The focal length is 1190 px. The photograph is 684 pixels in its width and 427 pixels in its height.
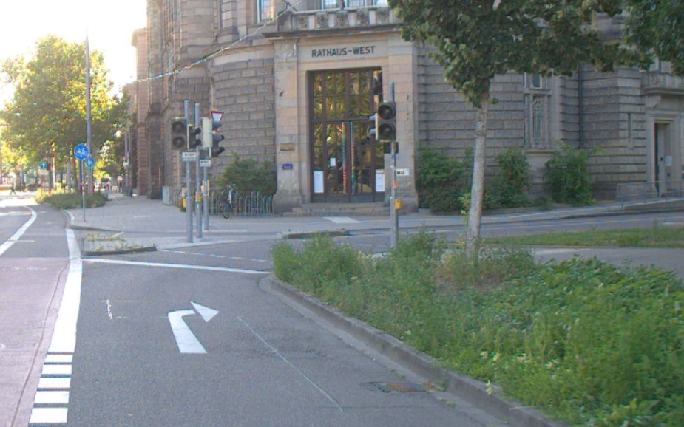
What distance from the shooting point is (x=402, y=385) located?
9937 mm

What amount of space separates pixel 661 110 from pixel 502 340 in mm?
46236

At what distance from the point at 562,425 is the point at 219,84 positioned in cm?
4463

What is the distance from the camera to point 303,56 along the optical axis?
4745cm

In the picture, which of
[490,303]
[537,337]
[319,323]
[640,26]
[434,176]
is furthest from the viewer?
[434,176]

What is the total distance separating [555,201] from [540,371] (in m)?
41.4

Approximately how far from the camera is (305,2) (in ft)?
160

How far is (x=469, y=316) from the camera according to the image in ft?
40.5

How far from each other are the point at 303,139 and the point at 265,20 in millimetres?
10859

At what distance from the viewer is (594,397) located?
307 inches

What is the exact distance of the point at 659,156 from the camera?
55493 millimetres

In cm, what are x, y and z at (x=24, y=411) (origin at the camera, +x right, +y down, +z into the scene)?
(-221, 132, 819)

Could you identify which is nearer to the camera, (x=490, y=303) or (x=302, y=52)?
(x=490, y=303)

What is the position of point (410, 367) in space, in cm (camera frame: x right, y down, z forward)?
(60, 131, 1079)

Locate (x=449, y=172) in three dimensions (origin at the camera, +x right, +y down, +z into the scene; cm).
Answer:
(405, -150, 4597)

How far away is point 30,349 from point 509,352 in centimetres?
458

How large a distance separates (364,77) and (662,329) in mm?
49072

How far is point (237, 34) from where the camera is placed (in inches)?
1990

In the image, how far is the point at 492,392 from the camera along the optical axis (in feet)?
28.8

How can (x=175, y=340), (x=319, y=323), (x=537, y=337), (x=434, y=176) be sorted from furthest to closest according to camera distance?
(x=434, y=176) > (x=319, y=323) > (x=175, y=340) > (x=537, y=337)

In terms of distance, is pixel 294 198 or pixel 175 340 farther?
pixel 294 198

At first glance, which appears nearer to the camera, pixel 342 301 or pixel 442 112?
pixel 342 301

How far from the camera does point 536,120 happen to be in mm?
49456
